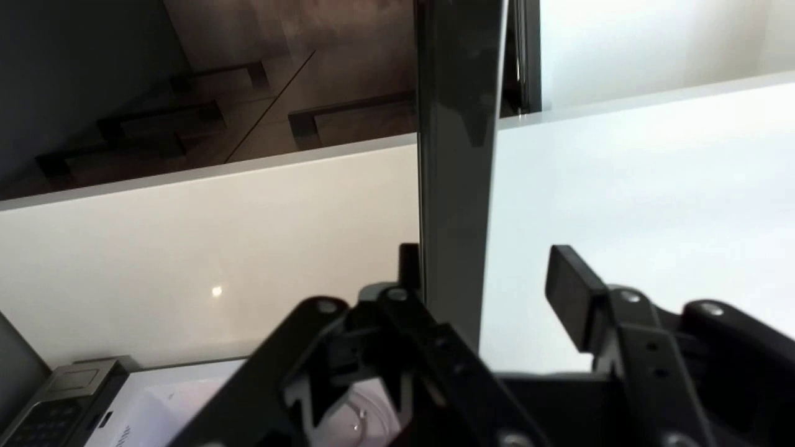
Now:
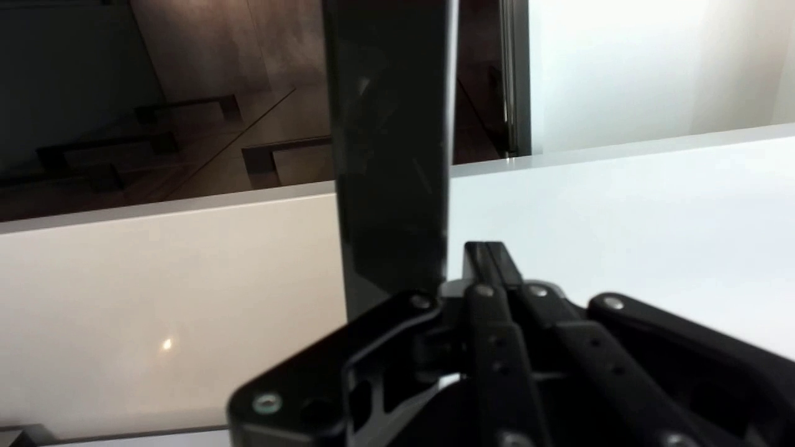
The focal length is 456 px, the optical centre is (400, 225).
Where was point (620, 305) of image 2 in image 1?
on the gripper
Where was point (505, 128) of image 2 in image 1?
[517, 86]
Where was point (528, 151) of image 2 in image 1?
[538, 108]
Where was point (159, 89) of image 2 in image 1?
[184, 56]
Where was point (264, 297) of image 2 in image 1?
[316, 242]
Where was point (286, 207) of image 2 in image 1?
[333, 164]
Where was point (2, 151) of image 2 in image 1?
[65, 123]
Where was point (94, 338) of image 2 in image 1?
[173, 281]
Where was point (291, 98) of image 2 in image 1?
[312, 62]
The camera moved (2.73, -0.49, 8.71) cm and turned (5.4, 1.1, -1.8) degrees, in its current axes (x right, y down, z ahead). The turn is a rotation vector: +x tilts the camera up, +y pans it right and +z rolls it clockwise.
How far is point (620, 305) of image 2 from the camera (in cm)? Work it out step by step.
Match in image 1: it moves with the camera, so can't triangulate
Estimated depth: about 11.8 cm
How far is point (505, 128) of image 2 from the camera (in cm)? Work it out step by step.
Match in image 1: (517, 86)
Lens distortion: small
Without the rotation = (517, 86) rotated by (-5.4, -1.1, 1.8) degrees = (509, 136)
Parallax in y = 136 - 128 = 8 px, too small to triangulate
Estimated depth: about 58.6 cm
